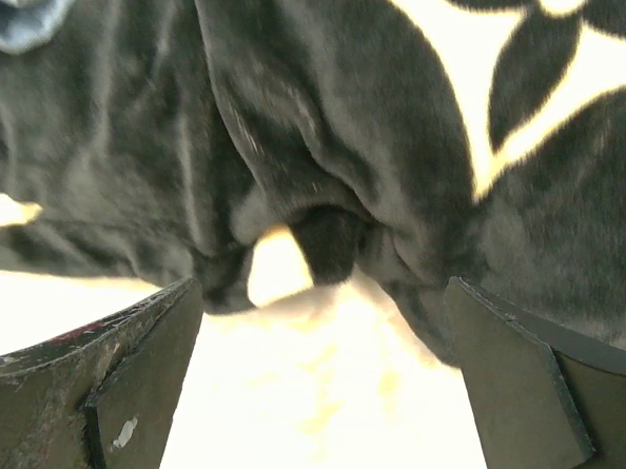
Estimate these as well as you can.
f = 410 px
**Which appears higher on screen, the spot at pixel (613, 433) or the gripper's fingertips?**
the gripper's fingertips

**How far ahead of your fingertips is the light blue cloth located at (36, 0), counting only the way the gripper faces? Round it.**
11 centimeters

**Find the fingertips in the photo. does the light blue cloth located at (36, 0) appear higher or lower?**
higher

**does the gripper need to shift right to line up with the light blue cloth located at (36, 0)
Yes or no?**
no

